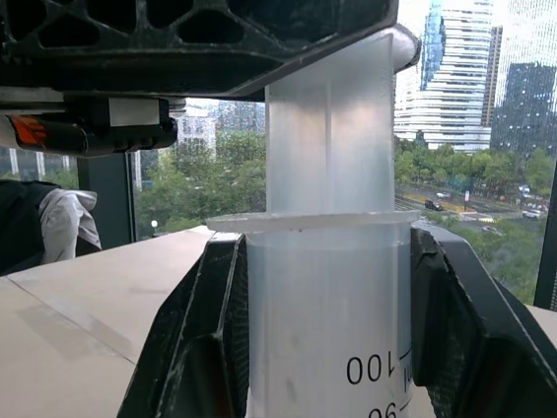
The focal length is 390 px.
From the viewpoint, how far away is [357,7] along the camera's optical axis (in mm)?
64

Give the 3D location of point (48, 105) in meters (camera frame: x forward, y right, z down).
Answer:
(0.090, -0.054, -0.024)

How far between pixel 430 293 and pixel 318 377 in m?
0.029

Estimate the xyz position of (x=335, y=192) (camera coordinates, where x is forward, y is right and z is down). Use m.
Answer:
(0.083, 0.012, -0.003)

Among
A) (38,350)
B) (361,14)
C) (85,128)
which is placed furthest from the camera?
(38,350)

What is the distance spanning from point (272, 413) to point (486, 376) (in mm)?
46

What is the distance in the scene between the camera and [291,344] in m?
0.081

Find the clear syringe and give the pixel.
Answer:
(330, 298)

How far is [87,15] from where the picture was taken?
6.3cm

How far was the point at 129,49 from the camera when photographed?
6.5 cm

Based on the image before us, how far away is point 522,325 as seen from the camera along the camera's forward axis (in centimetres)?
6.0

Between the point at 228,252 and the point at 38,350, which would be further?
the point at 38,350

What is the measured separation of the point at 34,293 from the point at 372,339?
53.4 cm

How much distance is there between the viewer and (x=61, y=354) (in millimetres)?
362

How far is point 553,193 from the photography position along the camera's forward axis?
2.048ft

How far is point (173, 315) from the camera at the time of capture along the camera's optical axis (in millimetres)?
67

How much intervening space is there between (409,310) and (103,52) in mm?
77

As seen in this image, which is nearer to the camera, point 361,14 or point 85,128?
point 361,14
